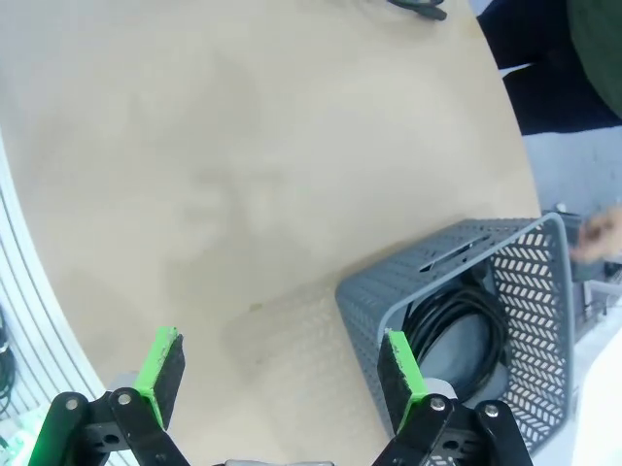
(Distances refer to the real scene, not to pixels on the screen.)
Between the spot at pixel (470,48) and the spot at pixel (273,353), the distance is 407 millimetres.
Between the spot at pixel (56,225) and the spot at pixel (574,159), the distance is 1831 millimetres.
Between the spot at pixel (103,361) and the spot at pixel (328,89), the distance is 378 millimetres.
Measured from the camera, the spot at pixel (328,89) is 337 millimetres away.
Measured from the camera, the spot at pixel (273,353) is 352 millimetres away.
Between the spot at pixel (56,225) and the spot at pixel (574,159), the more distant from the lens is the spot at pixel (574,159).
